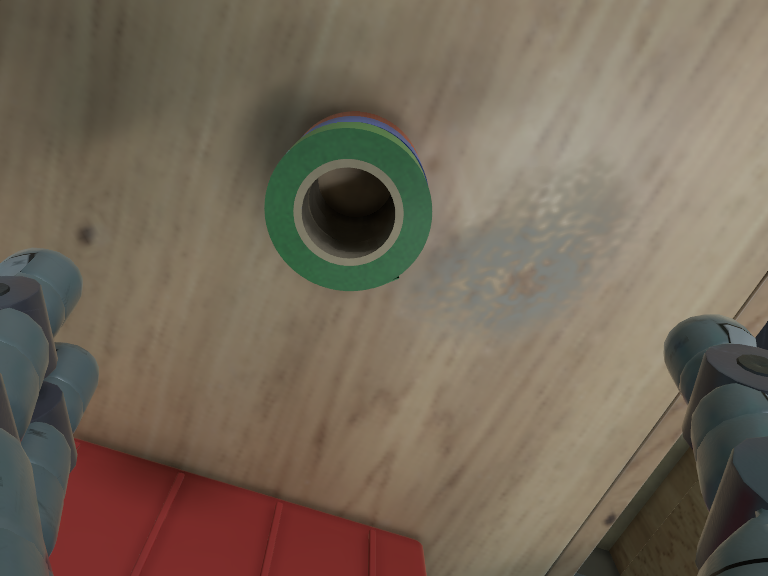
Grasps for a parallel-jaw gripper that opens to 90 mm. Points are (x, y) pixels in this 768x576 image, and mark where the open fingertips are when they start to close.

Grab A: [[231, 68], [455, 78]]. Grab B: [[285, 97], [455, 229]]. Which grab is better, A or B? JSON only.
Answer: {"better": "B", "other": "slips"}

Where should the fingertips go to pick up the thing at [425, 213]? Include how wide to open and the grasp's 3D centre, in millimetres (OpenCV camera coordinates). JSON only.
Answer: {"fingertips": [[251, 175], [449, 212]], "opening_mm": 84, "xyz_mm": [-13, -39, 232]}

